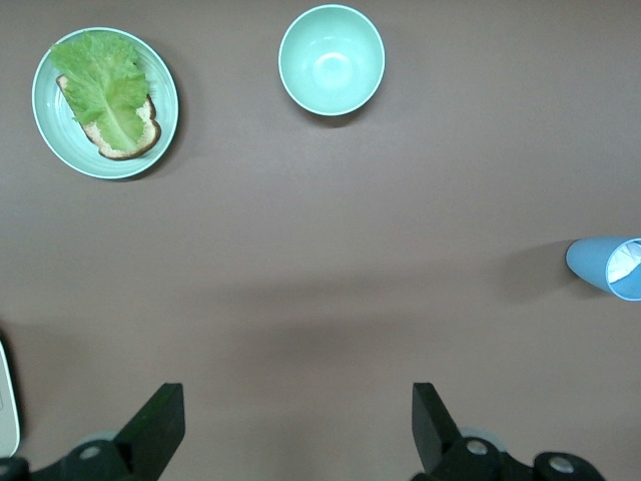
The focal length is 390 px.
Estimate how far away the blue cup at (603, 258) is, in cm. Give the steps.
True span ≈ 7.5 cm
Edge pixels: (603, 236), (603, 290)
Span in pixels = 290 - 236 = 54 px
Depth = focal length · true span / span in pixels = 390 · 7.5 / 54 = 54.2 cm
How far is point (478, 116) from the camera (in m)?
0.554
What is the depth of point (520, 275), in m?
0.584
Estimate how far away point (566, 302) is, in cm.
58.9
